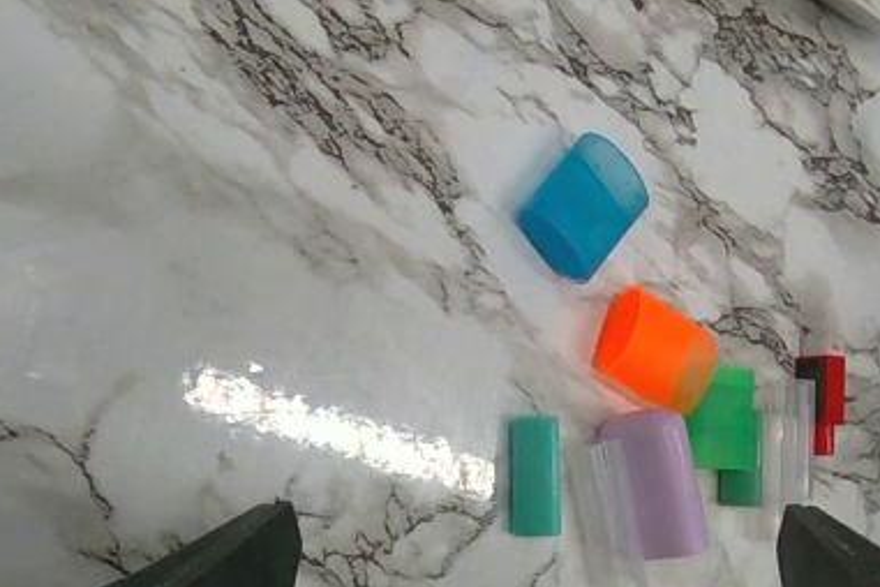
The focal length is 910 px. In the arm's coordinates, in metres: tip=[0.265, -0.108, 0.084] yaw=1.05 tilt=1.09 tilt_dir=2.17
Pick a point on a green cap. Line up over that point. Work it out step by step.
Green cap: pixel (532, 433)
Spot straight below the gripper: (347, 510)
Offset right in the image ≈ 0.046 m
Offset up in the image ≈ 0.017 m
Image right, in the arm's axes = (cos(yaw), sin(yaw)) = (cos(1.05), sin(1.05)) = (0.498, 0.867)
Image up, in the arm's axes = (-sin(yaw), cos(yaw)) = (-0.867, 0.498)
Move = offset right · image right + offset up · image up = 0.046 · (0.498, 0.867) + 0.017 · (-0.867, 0.498) = (0.008, 0.048) m
New position = tip + move = (0.265, -0.108) + (0.008, 0.048) = (0.273, -0.060) m
Length of the move = √(0.008² + 0.048²) = 0.049 m
Lined up before the move (within 0.02 m)? 0.049 ≥ 0.02, so no
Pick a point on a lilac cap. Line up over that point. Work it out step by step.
Lilac cap: pixel (654, 437)
Spot straight below the gripper: (347, 510)
Offset right in the image ≈ 0.077 m
Offset up in the image ≈ 0.016 m
Image right, in the arm's axes = (cos(yaw), sin(yaw)) = (cos(1.05), sin(1.05)) = (0.498, 0.867)
Image up, in the arm's axes = (-sin(yaw), cos(yaw)) = (-0.867, 0.498)
Move = offset right · image right + offset up · image up = 0.077 · (0.498, 0.867) + 0.016 · (-0.867, 0.498) = (0.024, 0.075) m
New position = tip + move = (0.265, -0.108) + (0.024, 0.075) = (0.289, -0.033) m
Length of the move = √(0.024² + 0.075²) = 0.079 m
Lined up before the move (within 0.02 m)? 0.079 ≥ 0.02, so no
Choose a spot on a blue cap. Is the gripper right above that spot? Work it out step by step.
Blue cap: pixel (587, 202)
Spot straight below the gripper: (347, 510)
Offset right in the image ≈ 0.057 m
Offset up in the image ≈ 0.077 m
Image right, in the arm's axes = (cos(yaw), sin(yaw)) = (cos(1.05), sin(1.05)) = (0.498, 0.867)
Image up, in the arm's axes = (-sin(yaw), cos(yaw)) = (-0.867, 0.498)
Move = offset right · image right + offset up · image up = 0.057 · (0.498, 0.867) + 0.077 · (-0.867, 0.498) = (-0.038, 0.088) m
New position = tip + move = (0.265, -0.108) + (-0.038, 0.088) = (0.227, -0.020) m
Length of the move = √((-0.038)² + 0.088²) = 0.096 m
Lined up (within 0.02 m)? 0.096 ≥ 0.02, so no
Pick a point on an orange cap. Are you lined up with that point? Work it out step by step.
Orange cap: pixel (654, 347)
Spot straight below the gripper: (347, 510)
Offset right in the image ≈ 0.081 m
Offset up in the image ≈ 0.041 m
Image right, in the arm's axes = (cos(yaw), sin(yaw)) = (cos(1.05), sin(1.05)) = (0.498, 0.867)
Image up, in the arm's axes = (-sin(yaw), cos(yaw)) = (-0.867, 0.498)
Move = offset right · image right + offset up · image up = 0.081 · (0.498, 0.867) + 0.041 · (-0.867, 0.498) = (0.005, 0.091) m
New position = tip + move = (0.265, -0.108) + (0.005, 0.091) = (0.270, -0.017) m
Length of the move = √(0.005² + 0.091²) = 0.091 m
Lined up (within 0.02 m)? 0.091 ≥ 0.02, so no
